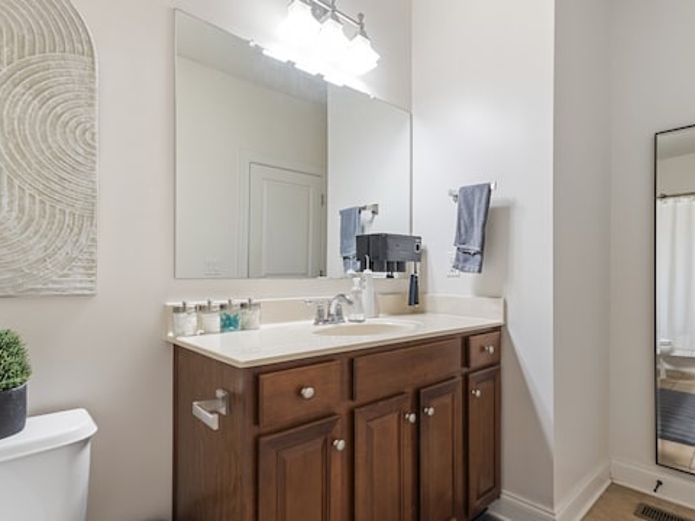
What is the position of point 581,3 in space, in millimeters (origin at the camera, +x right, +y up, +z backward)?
(1111, 1219, -1879)

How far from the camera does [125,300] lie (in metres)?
1.37

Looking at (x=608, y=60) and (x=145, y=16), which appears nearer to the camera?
(x=145, y=16)

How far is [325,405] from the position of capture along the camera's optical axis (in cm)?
120

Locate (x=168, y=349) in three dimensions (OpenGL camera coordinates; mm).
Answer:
(-600, -302, -1449)

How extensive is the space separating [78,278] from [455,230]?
5.00ft

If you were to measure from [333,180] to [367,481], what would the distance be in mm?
1289

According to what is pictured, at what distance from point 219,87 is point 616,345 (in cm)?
227

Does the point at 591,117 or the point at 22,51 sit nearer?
the point at 22,51

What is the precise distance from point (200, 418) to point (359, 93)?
162cm

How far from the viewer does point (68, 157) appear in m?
1.29

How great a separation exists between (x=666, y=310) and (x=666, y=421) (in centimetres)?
54

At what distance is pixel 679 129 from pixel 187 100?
86.8 inches

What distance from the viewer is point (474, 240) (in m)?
1.83

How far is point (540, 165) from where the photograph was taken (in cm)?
170

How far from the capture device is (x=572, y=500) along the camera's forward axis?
175 cm

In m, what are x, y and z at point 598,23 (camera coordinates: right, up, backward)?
(1.30, 1.23, -2.05)

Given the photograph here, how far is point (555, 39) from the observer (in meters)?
1.67

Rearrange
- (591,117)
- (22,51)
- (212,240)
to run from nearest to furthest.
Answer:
(22,51), (212,240), (591,117)

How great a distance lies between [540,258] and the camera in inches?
66.6

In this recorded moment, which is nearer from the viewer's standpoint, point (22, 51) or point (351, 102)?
point (22, 51)

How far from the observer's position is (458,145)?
2.03 meters

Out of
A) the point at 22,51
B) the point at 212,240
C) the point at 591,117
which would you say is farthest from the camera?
the point at 591,117
